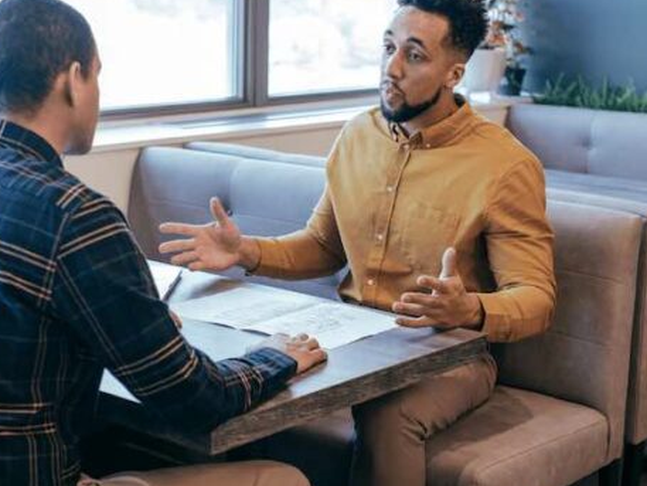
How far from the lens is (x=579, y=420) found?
2.58 metres

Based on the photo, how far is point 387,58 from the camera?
8.36 feet

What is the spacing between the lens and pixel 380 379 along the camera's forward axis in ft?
6.47

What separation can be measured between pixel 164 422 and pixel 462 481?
29.6 inches

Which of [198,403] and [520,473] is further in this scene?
[520,473]

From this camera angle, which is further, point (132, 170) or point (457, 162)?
point (132, 170)

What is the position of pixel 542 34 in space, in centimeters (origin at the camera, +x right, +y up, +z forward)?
(82, 78, 519)

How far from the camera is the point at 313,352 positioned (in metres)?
1.97

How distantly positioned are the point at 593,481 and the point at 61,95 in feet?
7.09

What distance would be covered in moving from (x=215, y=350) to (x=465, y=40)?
838mm

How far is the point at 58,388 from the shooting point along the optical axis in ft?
5.51

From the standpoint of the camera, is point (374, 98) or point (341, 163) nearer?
point (341, 163)

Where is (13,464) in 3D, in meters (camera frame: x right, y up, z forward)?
(-0.38, -0.27, 1.65)

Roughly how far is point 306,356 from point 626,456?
1113 millimetres

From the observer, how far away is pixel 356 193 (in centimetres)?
257

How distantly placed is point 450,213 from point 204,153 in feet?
3.15

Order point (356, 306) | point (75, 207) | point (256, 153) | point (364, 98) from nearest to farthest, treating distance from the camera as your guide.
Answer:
point (75, 207), point (356, 306), point (256, 153), point (364, 98)

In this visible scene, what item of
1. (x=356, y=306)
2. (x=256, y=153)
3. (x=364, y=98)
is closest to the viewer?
(x=356, y=306)

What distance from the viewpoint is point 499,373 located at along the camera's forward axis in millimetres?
2743

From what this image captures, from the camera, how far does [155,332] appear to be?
1664 mm

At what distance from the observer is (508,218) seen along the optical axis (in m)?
2.40

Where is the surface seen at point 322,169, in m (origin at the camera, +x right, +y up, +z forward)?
(0.00, 0.16, 2.95)

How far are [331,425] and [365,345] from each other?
500mm
